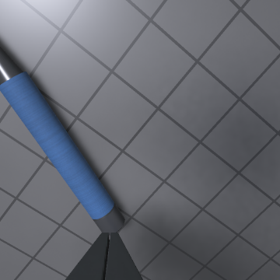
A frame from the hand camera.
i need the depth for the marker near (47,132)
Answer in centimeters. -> I'd estimate 13.5 centimeters.
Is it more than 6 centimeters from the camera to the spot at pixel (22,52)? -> yes
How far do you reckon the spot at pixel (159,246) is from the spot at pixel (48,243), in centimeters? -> Just about 7.0 centimeters.
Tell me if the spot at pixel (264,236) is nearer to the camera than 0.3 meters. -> yes
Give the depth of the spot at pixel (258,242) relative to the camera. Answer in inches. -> 7.1 inches or so.
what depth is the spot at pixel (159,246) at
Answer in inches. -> Maybe 7.0 inches.
